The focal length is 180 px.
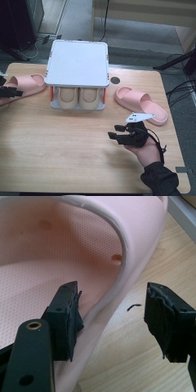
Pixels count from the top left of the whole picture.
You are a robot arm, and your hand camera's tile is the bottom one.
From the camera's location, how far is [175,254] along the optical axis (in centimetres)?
18.1

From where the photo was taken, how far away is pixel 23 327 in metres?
0.07

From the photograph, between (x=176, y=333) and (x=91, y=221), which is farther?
(x=91, y=221)

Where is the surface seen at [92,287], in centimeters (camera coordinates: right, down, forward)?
(-0.4, -0.5, 14.2)

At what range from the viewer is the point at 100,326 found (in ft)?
0.42

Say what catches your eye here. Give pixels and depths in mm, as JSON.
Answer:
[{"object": "unmarked pink slipper", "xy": [45, 277], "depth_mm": 139}]

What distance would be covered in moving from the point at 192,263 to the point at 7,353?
180mm

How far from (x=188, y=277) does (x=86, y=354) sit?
12.3 cm

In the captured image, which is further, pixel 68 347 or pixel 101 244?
pixel 101 244

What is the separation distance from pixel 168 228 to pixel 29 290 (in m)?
0.16

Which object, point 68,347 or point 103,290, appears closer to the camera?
point 68,347

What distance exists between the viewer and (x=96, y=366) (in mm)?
128

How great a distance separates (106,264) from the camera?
155mm

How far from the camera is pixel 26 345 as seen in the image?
0.06 m

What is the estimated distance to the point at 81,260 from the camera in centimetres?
15.3

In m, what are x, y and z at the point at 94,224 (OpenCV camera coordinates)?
(-0.003, -0.063, 0.161)

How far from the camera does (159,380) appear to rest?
13.2 cm
